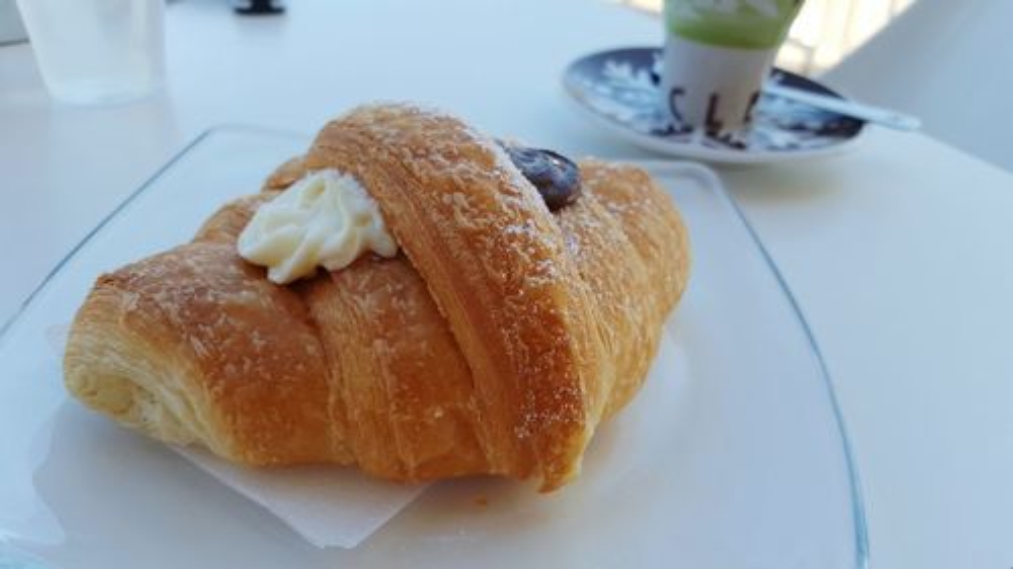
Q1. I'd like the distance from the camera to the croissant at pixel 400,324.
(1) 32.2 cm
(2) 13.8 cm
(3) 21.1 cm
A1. (1) 32.2 cm

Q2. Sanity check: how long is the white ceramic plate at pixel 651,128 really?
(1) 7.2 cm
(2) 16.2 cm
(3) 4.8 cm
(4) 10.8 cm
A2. (4) 10.8 cm

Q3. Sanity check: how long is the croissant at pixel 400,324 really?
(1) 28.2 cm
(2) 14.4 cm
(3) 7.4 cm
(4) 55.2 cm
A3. (2) 14.4 cm

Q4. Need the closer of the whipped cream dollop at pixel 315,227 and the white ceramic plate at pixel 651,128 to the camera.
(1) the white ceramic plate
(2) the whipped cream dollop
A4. (2) the whipped cream dollop

